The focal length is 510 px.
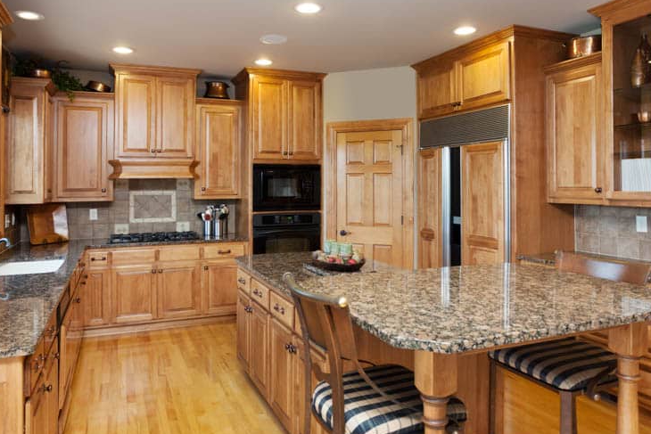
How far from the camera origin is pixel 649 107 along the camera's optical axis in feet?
10.3

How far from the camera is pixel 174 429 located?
2757 millimetres

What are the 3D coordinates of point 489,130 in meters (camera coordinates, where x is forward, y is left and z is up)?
(3.96, -1.26, 0.67)

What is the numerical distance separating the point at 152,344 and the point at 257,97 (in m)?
2.50

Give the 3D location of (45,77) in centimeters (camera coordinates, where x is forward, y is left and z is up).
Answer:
(414, 232, 115)

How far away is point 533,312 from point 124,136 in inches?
166

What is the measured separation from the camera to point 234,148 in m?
5.22

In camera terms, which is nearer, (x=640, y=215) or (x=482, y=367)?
(x=482, y=367)

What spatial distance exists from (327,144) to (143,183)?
195cm

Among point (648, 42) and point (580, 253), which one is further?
point (580, 253)

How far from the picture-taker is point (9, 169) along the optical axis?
12.9 feet

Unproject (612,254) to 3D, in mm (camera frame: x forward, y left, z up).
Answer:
(3708, -2060, -271)

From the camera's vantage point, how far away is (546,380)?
70.1 inches

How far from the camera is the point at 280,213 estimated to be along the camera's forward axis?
5.08 metres

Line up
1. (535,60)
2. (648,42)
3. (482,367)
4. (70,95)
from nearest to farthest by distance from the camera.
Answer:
(482,367), (648,42), (535,60), (70,95)

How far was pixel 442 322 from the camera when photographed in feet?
4.60

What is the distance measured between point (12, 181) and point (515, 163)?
3886mm

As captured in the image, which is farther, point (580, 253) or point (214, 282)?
point (214, 282)

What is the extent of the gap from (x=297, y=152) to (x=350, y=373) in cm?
358

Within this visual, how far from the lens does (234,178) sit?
5227mm

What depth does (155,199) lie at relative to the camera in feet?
17.2

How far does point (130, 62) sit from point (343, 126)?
2102mm

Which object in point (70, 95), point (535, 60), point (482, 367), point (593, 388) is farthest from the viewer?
point (70, 95)
